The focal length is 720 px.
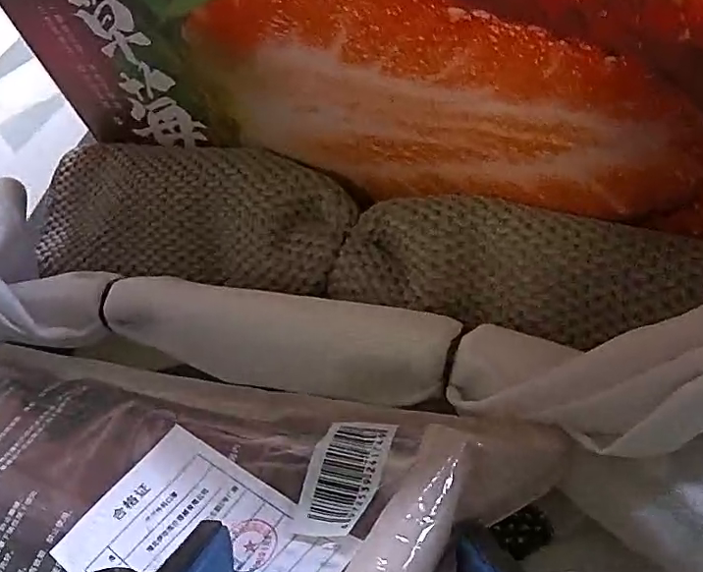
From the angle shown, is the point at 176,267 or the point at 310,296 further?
the point at 176,267

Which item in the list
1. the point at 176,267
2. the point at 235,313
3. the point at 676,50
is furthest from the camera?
the point at 176,267

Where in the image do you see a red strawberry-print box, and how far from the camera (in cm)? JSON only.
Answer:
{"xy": [477, 77], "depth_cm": 17.6}

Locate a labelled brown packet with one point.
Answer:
[83,471]

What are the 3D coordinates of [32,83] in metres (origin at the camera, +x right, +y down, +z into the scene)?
(-0.195, -0.130, 0.414)

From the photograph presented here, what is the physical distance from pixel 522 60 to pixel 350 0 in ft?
0.148

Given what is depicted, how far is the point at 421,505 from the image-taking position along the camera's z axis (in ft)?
0.414

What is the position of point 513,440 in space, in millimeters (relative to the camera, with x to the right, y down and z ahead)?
(38, 36, 168)

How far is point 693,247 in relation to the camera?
0.177 metres

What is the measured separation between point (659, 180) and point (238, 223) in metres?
0.131

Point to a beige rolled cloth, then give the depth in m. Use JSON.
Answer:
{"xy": [280, 332], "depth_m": 0.205}

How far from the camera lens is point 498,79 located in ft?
0.571

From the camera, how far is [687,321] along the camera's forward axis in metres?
0.150

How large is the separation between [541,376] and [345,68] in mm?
97

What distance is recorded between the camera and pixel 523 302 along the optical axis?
19.1cm

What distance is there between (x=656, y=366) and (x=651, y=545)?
0.048m

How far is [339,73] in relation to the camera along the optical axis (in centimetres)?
20.0

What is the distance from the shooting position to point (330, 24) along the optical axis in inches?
7.27

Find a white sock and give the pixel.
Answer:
(674, 452)

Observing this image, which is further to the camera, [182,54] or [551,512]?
[182,54]

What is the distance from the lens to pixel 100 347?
243 millimetres
